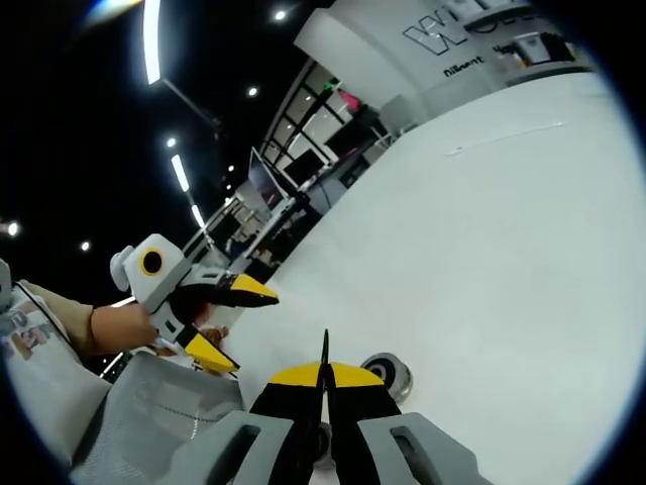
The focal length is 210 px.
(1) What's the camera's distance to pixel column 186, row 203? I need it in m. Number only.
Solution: 3.303
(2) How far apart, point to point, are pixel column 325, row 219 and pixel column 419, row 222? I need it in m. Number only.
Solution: 0.421
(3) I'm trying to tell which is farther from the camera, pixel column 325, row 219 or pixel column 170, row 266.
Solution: pixel column 325, row 219
